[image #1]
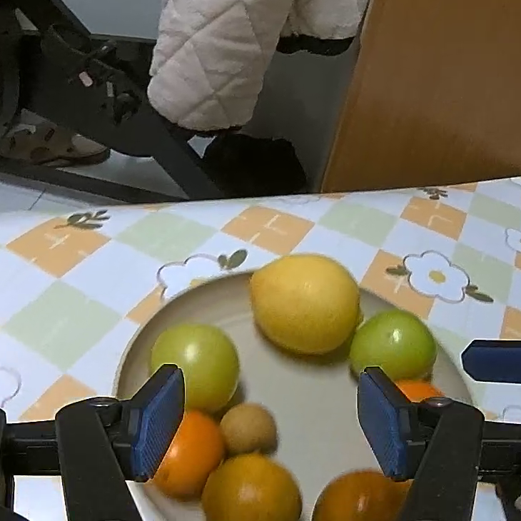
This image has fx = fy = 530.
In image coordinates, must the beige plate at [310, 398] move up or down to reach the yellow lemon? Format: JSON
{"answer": "up"}
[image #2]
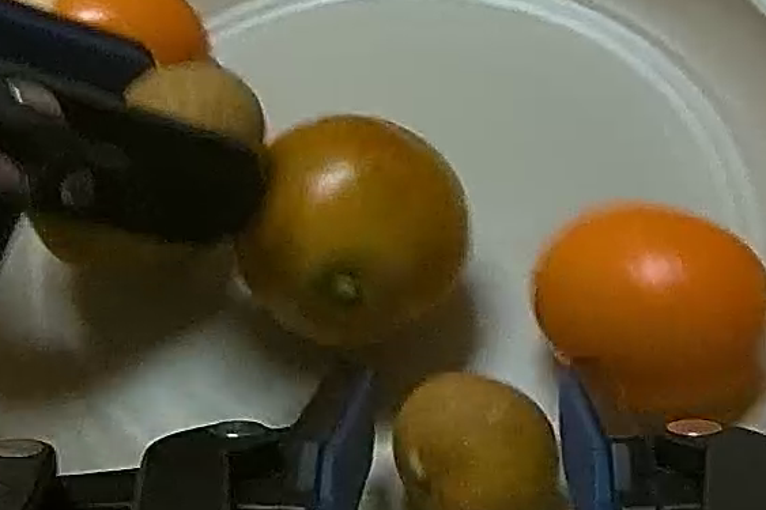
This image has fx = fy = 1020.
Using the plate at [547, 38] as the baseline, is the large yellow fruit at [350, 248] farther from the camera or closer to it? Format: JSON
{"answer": "closer"}
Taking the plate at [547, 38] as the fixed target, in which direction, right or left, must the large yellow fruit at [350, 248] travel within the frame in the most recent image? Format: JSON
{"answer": "right"}
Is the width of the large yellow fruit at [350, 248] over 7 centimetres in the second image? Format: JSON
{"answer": false}
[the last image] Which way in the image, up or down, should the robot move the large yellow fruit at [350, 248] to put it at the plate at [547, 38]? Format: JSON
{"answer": "up"}
